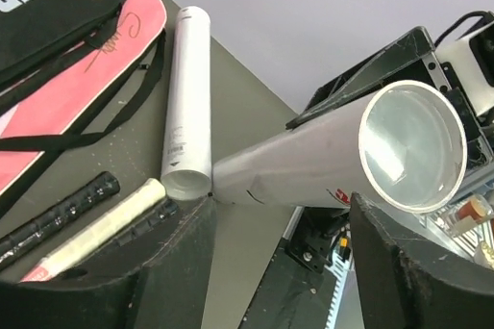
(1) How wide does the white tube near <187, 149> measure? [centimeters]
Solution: 6.1cm.
